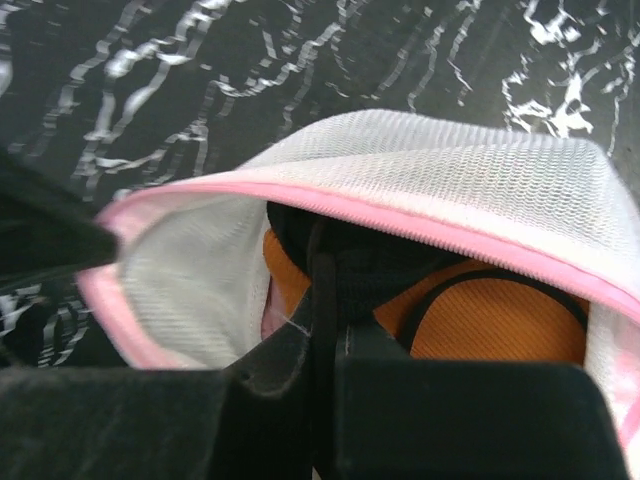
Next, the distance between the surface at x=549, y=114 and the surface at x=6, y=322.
33.4cm
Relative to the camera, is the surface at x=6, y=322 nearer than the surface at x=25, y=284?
No
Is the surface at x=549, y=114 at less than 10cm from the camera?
No
